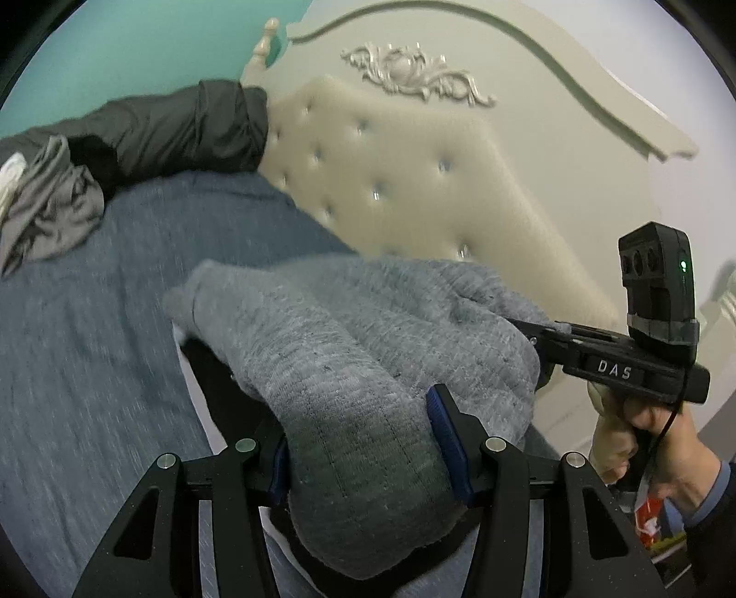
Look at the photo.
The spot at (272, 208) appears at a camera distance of 576 mm.
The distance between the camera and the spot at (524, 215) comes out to 328 mm.
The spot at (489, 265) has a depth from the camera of 380 mm.
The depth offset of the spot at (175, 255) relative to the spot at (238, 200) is -177 mm.
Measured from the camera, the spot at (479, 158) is 344 mm away.
